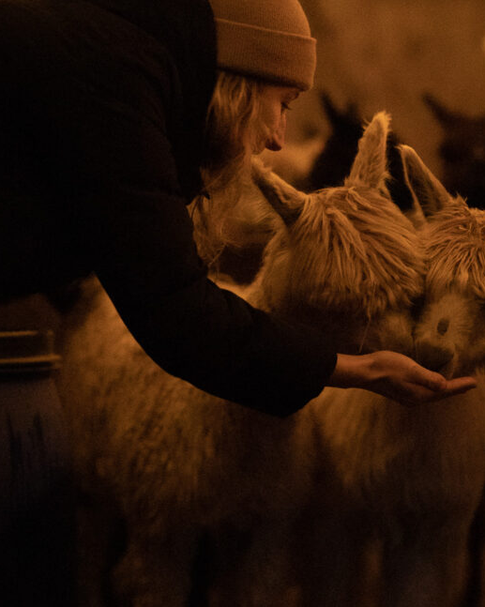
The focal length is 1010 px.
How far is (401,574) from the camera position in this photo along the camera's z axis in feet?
7.13

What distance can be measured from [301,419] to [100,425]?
1.55 ft

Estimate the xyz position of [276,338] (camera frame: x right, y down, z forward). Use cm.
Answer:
(5, 5, 137)

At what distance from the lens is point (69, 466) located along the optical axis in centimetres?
186

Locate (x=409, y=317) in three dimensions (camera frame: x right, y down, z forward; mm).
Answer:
(311, 26, 1861)

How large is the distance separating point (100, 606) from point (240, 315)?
4.72 ft

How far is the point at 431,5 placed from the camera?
222 inches

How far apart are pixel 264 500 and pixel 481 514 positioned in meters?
1.95

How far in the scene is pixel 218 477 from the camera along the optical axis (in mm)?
2040

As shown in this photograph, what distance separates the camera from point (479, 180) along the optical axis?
3304 mm

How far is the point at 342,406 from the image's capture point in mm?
2205

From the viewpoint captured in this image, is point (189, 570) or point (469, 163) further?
point (469, 163)

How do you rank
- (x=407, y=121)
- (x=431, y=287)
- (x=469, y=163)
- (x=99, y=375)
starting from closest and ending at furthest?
(x=431, y=287) < (x=99, y=375) < (x=469, y=163) < (x=407, y=121)

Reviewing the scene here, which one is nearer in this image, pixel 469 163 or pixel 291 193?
pixel 291 193

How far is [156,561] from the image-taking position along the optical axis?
6.89ft

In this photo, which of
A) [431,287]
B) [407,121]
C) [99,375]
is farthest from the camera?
[407,121]

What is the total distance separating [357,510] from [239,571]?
0.28 metres

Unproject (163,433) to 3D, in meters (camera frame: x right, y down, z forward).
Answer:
(-0.17, 0.28, 2.12)

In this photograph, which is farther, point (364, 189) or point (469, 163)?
point (469, 163)

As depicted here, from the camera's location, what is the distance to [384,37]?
5628 mm

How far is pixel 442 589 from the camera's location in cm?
216

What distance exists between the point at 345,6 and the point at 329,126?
8.04 ft

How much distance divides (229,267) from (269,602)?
0.82 meters
